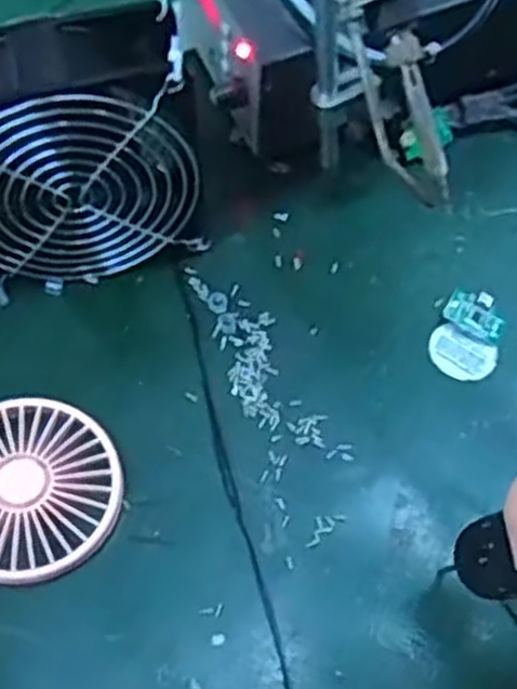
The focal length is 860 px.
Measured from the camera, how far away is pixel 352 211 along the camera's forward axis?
0.48 meters

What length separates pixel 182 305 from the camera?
451 mm

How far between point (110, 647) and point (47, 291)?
188mm

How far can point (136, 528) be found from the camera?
0.39 metres

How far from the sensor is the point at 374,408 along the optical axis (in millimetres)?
420

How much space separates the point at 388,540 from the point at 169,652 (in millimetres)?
112

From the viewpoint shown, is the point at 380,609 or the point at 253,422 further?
the point at 253,422

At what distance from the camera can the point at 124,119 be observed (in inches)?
14.97

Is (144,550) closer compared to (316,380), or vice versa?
(144,550)

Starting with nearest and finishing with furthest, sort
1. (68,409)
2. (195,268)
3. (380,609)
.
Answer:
1. (380,609)
2. (68,409)
3. (195,268)

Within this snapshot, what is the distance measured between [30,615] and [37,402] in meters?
0.10

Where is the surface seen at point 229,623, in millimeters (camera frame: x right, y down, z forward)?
(-13, 124, 365)

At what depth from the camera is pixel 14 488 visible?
0.38m

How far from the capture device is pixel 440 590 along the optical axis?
372 mm

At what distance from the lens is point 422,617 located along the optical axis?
14.47 inches

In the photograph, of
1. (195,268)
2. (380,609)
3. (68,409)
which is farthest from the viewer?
(195,268)

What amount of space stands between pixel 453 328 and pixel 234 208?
13.6cm

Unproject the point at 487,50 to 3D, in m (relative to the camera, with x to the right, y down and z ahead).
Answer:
(0.127, -0.158, 0.510)

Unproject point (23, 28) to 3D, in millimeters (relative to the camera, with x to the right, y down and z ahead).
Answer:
(-95, -124, 375)

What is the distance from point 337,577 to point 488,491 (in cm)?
8.3

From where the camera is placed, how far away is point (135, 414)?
419mm

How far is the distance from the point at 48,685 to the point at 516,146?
374 millimetres

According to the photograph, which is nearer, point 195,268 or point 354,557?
point 354,557
